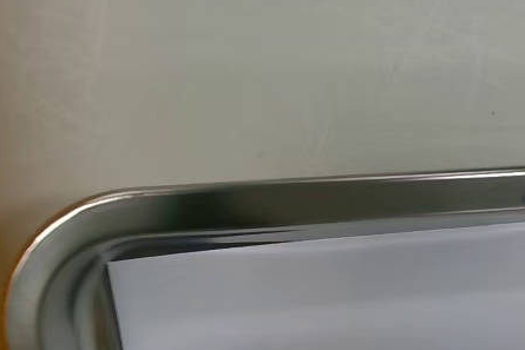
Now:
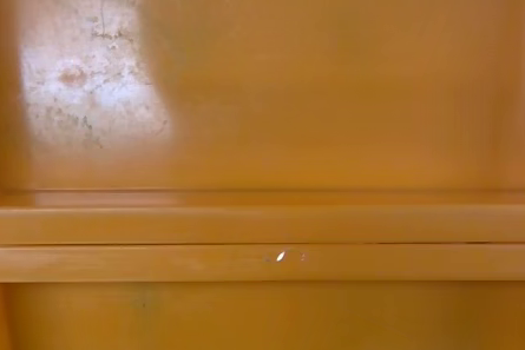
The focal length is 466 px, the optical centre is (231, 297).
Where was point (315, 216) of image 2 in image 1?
out of view
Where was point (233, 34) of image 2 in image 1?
out of view
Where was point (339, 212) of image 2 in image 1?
out of view
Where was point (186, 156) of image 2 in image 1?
out of view
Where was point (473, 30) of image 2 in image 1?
out of view
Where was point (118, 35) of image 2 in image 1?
out of view
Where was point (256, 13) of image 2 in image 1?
out of view
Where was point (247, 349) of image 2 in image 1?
out of view
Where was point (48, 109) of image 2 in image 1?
out of view
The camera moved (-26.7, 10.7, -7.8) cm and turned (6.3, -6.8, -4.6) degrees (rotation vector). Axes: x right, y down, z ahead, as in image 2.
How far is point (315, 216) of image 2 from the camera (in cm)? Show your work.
Same point in image 1: out of view, so can't triangulate
Depth by eye ≈ 18.5 cm
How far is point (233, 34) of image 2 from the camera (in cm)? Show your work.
Same point in image 1: out of view, so can't triangulate
Depth by eye ≈ 22.5 cm
